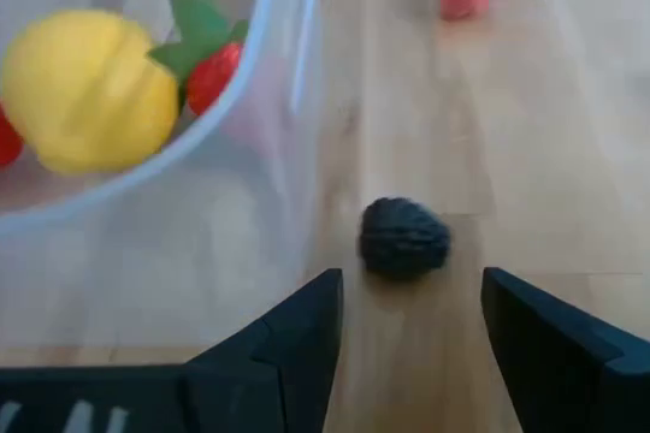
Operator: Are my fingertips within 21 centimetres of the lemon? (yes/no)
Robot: Yes.
